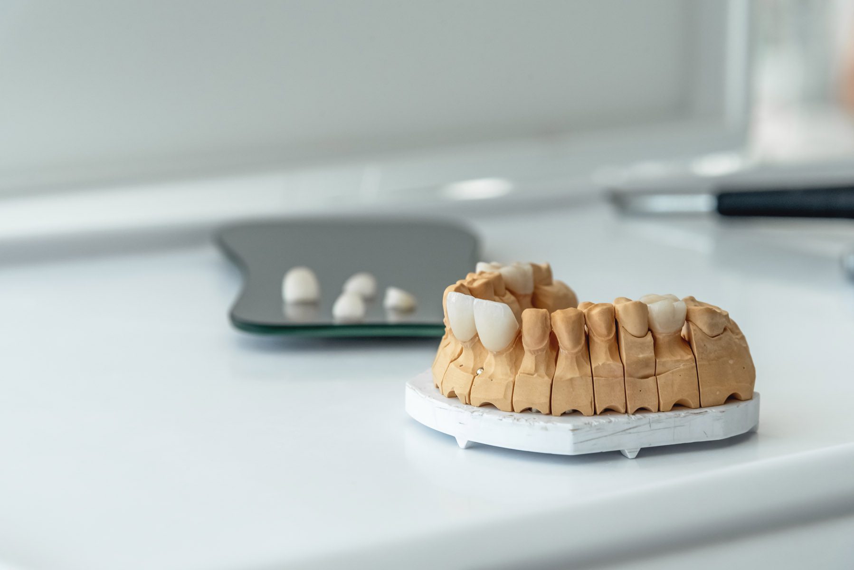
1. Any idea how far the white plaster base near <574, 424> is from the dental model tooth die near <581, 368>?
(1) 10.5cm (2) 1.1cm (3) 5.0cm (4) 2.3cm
2
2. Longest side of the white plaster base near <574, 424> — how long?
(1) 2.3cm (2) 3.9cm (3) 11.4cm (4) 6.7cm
4
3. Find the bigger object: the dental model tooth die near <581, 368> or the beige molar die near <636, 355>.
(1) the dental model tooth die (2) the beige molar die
1
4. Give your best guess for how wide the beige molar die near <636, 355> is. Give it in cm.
0.7cm
